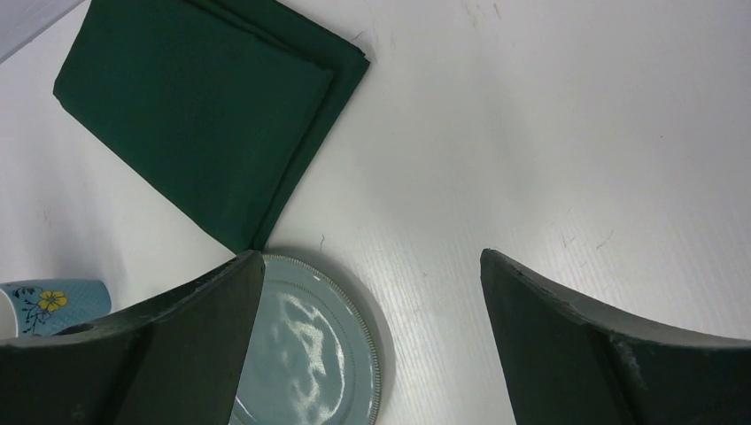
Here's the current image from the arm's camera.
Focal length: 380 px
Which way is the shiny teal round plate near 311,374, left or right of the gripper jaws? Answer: Left for the shiny teal round plate near 311,374.
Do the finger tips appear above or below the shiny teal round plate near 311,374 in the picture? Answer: In the picture, the finger tips are above the shiny teal round plate near 311,374.
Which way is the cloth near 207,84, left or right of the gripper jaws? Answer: Left for the cloth near 207,84.
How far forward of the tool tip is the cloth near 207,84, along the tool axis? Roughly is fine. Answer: Around 28 centimetres forward.
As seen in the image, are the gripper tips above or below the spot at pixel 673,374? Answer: In the image, the gripper tips are above the spot at pixel 673,374.
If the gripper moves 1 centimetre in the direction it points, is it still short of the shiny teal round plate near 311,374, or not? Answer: yep
